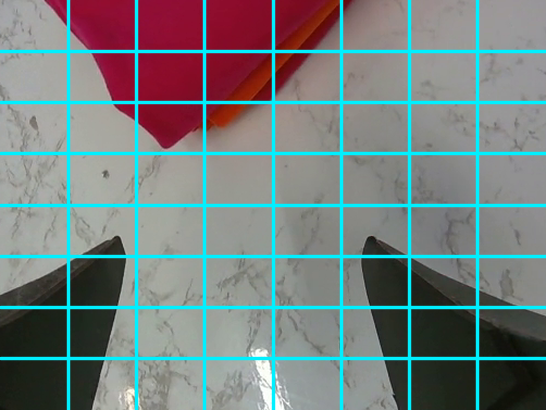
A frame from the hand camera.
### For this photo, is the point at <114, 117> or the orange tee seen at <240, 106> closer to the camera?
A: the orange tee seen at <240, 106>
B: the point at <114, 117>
A

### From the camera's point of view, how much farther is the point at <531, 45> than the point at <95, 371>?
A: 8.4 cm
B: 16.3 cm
A

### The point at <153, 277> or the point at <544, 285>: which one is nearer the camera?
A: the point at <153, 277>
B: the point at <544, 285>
B

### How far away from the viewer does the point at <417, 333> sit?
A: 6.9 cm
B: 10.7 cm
B

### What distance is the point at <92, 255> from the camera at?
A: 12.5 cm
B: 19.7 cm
A

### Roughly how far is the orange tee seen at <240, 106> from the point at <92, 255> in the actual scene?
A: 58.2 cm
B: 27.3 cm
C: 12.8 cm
C

